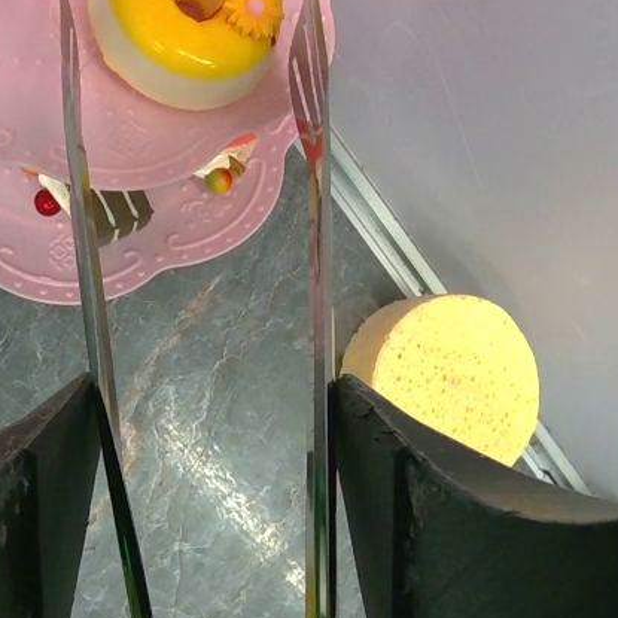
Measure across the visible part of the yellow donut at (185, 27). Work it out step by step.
True size ~ 6.1 cm
Edges: (94, 34), (276, 34)
Size in pixels = 276 - 94 = 182 px
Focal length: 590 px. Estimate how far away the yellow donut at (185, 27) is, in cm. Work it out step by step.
Distance = focal length * true size / size in pixels = 590 * 6.1 / 182 = 19.8 cm
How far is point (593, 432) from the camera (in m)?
0.383
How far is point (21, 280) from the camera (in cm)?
28.5
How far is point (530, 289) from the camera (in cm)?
34.5
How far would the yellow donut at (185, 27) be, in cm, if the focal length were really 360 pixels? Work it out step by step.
Distance = focal length * true size / size in pixels = 360 * 6.1 / 182 = 12.1 cm
